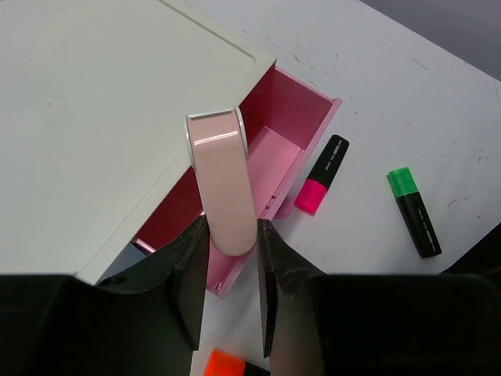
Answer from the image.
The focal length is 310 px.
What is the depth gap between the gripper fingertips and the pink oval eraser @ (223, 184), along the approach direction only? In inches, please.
Approx. 0.3 inches.
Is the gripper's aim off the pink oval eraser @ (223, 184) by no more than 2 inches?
Yes.
